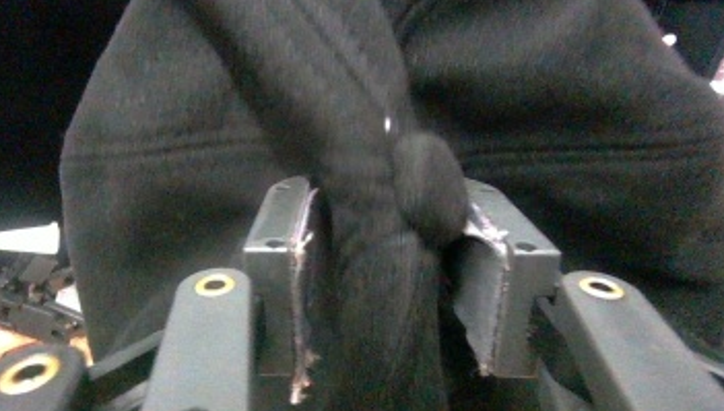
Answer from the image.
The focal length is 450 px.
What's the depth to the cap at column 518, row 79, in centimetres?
13.7 cm
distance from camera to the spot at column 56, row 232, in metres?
0.431 m
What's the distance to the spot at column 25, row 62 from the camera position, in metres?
0.910 m
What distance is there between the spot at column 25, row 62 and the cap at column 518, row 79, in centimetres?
112.5 cm
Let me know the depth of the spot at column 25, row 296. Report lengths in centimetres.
41.8 cm
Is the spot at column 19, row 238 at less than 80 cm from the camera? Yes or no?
yes
